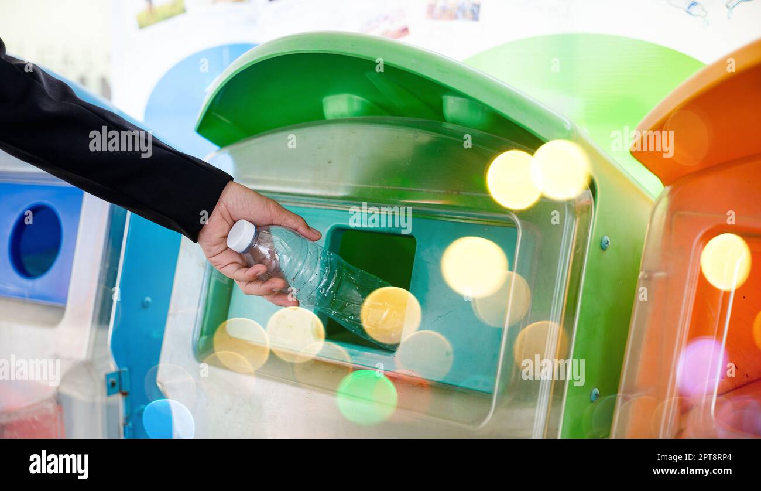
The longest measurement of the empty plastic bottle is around 23.5 centimeters.
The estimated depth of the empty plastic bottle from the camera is 76.3 centimeters.
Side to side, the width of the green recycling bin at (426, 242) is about 49.2 centimeters.
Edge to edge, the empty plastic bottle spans 6.4 centimeters.
